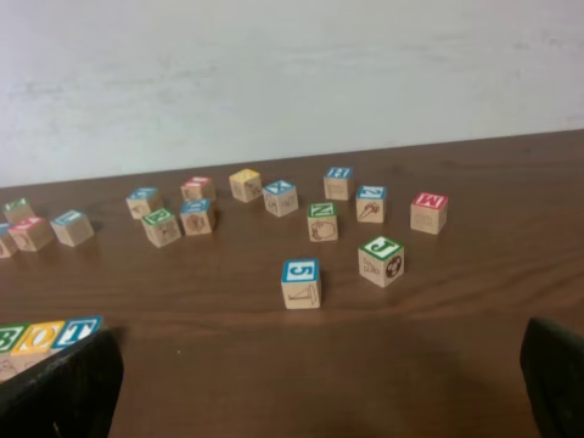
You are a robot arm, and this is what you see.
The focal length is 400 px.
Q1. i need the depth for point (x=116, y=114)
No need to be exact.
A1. about 60 centimeters

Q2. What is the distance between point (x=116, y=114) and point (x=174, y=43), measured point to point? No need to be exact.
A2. about 14 centimeters

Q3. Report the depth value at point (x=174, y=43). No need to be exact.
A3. about 55 centimeters

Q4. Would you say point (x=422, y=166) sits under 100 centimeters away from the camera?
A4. yes

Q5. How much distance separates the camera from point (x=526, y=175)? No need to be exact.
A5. about 48 centimeters

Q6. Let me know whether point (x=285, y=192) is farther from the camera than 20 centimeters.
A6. yes

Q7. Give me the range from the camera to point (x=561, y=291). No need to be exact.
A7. about 31 centimeters

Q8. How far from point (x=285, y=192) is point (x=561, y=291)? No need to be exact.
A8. about 29 centimeters

